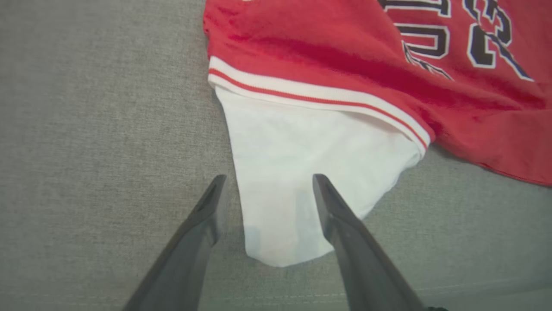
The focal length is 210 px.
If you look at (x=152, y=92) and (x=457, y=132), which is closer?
(x=152, y=92)

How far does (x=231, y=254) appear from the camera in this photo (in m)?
0.124

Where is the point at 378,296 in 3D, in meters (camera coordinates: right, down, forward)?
(0.027, 0.034, 0.054)

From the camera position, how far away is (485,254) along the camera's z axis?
0.544 feet

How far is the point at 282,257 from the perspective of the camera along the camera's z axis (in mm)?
127

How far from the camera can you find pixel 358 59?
138mm

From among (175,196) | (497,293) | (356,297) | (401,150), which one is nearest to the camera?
(356,297)

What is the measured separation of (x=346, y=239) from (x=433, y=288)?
0.462ft

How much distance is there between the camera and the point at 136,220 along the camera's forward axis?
0.110 metres

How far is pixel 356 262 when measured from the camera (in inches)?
2.51

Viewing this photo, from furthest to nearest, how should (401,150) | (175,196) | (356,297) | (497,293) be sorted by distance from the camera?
(497,293) → (401,150) → (175,196) → (356,297)

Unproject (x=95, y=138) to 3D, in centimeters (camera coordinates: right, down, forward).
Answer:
(-9.7, -1.5, 11.0)

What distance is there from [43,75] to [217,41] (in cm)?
9.9

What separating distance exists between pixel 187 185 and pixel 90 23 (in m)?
0.119

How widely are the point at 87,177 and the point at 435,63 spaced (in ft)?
0.825

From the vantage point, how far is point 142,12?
0.432 feet

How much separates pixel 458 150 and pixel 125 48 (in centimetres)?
23.9

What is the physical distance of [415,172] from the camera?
0.520 feet

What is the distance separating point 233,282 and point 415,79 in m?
0.180

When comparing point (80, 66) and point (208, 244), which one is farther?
point (80, 66)

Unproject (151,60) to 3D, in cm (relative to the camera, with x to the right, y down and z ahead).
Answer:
(-7.6, -6.4, 12.6)

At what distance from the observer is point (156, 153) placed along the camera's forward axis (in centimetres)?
11.6
